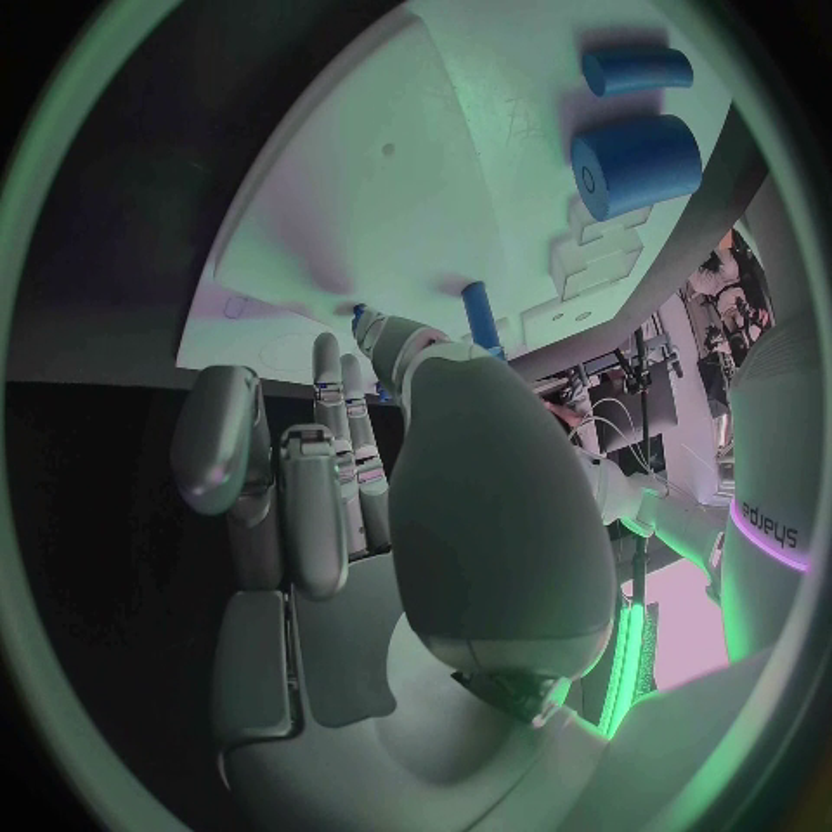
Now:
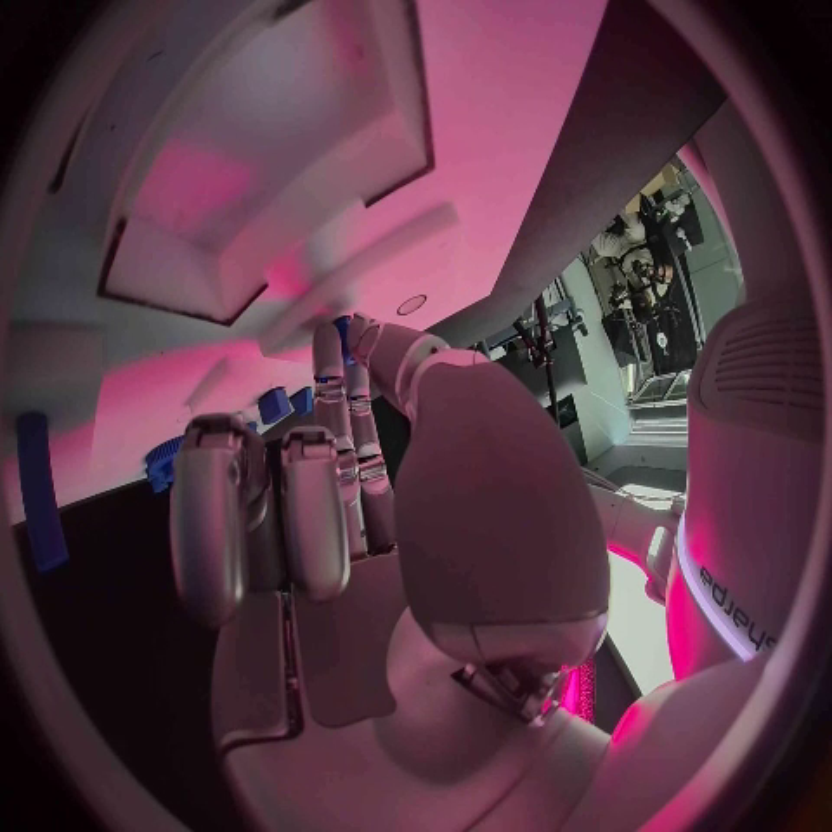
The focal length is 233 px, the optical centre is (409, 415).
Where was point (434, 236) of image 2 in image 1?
[606, 288]
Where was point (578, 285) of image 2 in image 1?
[675, 321]
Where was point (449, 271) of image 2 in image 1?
[602, 302]
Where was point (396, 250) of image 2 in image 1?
[592, 291]
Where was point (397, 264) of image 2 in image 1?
[590, 296]
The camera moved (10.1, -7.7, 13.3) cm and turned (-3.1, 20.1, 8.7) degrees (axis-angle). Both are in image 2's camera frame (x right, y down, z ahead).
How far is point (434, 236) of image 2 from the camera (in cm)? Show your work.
In image 1: (606, 288)
Lens distortion: too large to triangulate
Depth ≈ 9.0 cm
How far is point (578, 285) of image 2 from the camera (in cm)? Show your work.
In image 1: (675, 321)
Lens distortion: too large to triangulate
Depth ≈ 221.4 cm
